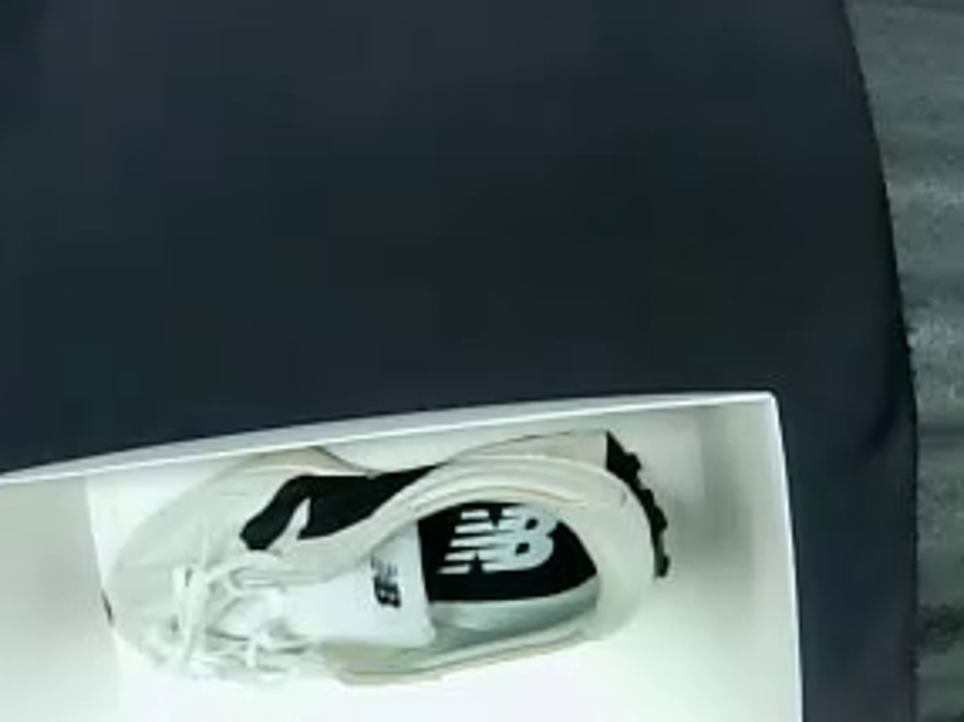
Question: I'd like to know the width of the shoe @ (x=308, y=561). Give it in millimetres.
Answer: 88

